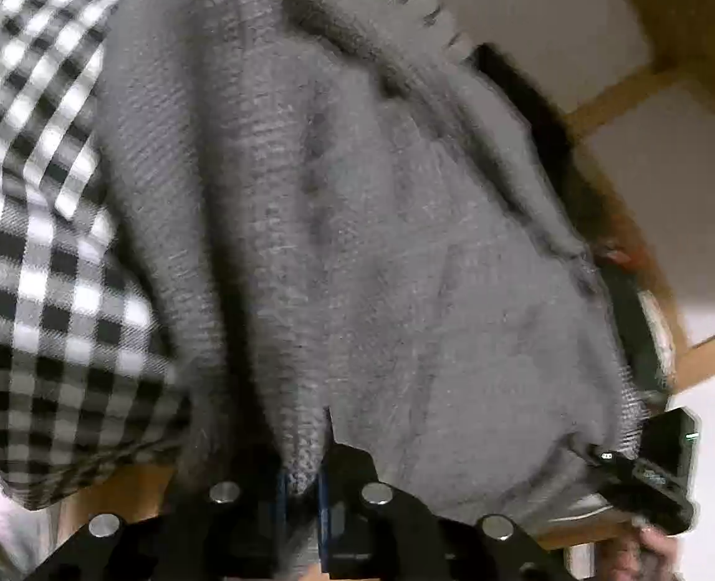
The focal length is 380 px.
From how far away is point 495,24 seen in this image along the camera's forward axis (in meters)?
1.178

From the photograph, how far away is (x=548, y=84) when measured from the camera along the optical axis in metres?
1.390

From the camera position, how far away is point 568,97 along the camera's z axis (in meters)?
1.437

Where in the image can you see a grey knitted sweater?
[340, 240]

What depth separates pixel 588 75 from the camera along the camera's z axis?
4.314 ft

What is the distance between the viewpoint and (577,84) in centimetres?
137.0
